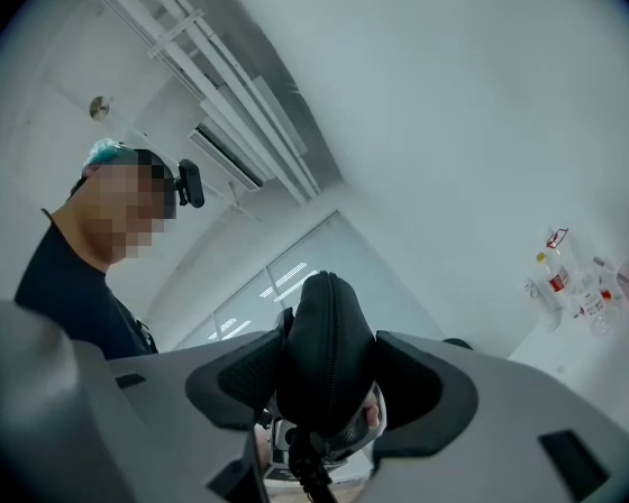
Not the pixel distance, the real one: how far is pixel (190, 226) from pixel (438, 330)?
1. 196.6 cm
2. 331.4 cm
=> 2
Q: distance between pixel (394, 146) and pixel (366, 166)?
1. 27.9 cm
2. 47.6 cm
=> 2
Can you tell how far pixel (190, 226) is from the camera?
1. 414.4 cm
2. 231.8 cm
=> 2
